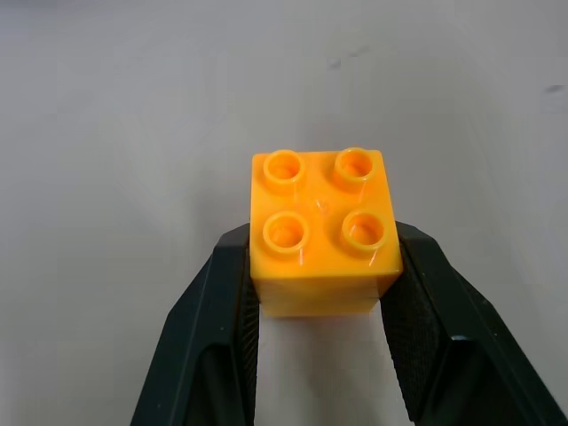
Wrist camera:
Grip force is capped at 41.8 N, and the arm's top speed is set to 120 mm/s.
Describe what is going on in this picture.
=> Two black gripper fingers are on either side of an orange toy building block with round studs on top. Behind it is a plain grey surface with a few faint dark marks.
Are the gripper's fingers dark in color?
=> Yes, they are black.
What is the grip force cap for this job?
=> 41.8 N
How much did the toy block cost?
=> The photo can't show its price.
How far is the orange-yellow cube located at (321, 229) from point (315, 169) in centimeters?
=> Approx. 1.6 centimetres
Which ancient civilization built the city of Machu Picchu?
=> Machu Picchu was built by the Inca civilization.
